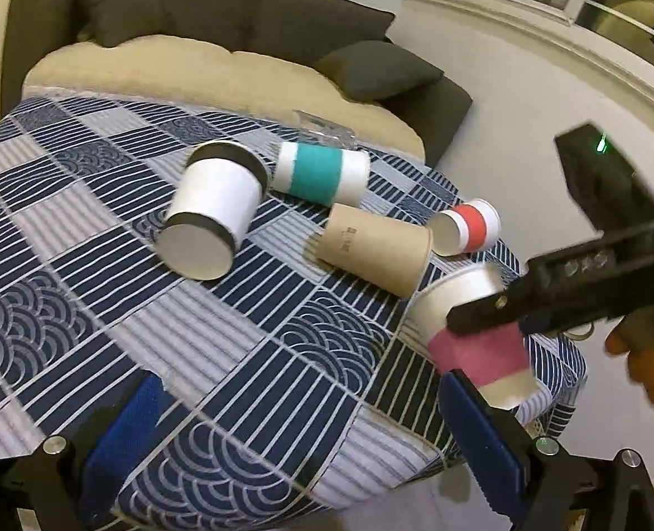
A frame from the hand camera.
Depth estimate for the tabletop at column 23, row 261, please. Depth: 17.1 cm.
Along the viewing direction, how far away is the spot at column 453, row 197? 61.9 cm from the camera.
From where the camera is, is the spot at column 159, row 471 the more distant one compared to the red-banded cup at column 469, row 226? no
